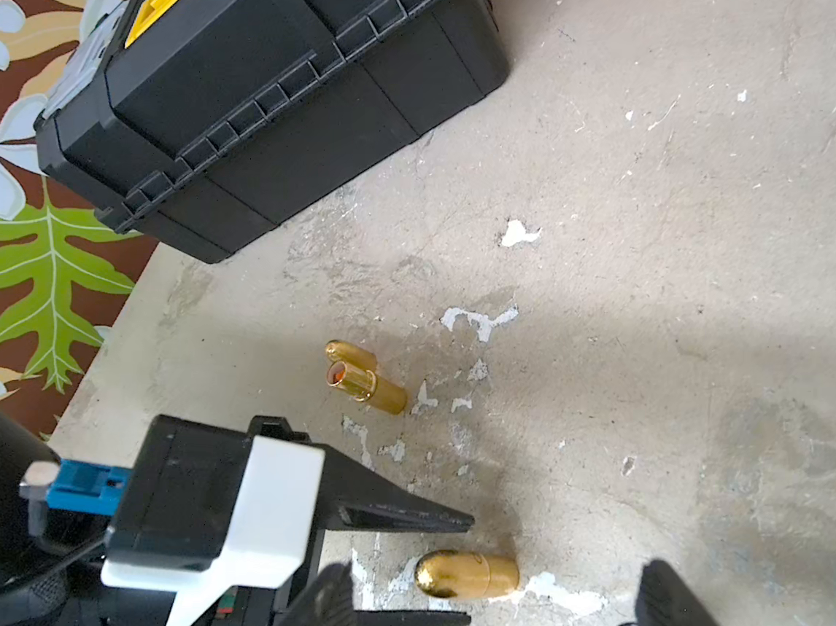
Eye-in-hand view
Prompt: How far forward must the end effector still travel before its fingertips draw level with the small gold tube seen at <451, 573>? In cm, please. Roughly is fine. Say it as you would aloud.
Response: eight centimetres

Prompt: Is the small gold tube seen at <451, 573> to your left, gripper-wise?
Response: yes

